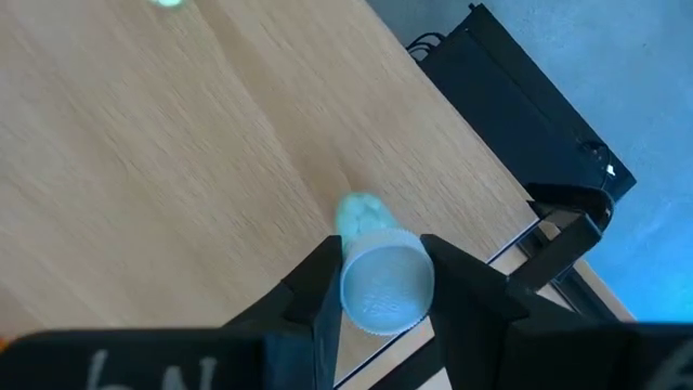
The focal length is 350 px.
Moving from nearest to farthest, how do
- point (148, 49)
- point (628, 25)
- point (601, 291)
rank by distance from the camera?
point (148, 49) < point (601, 291) < point (628, 25)

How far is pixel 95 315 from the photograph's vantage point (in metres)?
0.147

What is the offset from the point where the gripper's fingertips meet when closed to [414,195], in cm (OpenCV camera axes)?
(1.8, -1.7, 3.5)

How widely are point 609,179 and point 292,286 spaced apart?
78.8 cm

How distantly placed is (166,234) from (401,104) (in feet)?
0.365

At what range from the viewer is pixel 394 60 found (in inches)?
5.45

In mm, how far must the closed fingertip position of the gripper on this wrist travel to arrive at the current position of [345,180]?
42

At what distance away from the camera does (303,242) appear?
145 mm

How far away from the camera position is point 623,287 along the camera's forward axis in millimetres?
1218

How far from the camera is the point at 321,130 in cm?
14.1

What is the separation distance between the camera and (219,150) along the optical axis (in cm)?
14.2

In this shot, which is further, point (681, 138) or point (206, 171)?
point (681, 138)

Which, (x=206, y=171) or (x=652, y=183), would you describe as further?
(x=652, y=183)

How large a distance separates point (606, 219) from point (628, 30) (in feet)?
4.113

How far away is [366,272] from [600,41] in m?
1.419

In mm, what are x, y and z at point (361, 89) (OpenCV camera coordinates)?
(7, -41, 140)

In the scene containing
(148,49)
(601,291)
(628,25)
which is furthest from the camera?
(628,25)

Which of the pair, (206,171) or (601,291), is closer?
(206,171)

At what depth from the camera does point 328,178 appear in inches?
5.63

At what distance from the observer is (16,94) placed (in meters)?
0.139

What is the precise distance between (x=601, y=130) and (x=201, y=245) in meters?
1.386

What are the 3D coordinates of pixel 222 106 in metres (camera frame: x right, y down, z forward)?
(-0.050, -0.034, 0.140)

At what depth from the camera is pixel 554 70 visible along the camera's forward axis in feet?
3.706

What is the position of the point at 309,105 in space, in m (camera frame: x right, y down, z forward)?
(-0.014, -0.035, 0.140)

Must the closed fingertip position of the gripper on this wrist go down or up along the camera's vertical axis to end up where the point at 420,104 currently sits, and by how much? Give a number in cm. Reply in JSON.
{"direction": "up", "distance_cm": 5.4}

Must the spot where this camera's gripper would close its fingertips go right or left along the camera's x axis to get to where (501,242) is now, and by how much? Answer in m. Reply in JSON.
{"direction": "right", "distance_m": 0.056}

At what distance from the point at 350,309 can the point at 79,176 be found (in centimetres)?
13.0
